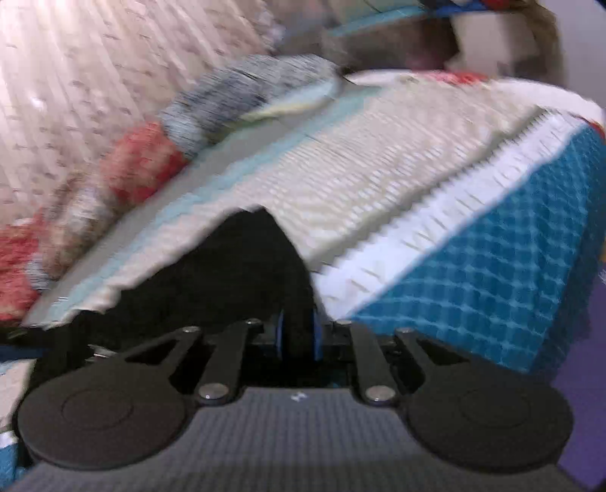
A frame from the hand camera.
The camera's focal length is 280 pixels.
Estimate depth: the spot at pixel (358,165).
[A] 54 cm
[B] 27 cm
B

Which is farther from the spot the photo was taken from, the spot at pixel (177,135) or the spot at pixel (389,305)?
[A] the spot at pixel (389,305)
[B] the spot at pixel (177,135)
B

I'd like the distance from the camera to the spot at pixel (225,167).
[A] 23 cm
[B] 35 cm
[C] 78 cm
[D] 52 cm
D

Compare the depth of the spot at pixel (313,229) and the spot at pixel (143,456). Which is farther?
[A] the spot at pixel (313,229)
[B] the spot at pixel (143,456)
A

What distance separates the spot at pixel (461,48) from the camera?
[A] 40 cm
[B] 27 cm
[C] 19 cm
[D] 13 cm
A

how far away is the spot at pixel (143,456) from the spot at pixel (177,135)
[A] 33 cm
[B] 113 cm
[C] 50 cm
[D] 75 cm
D

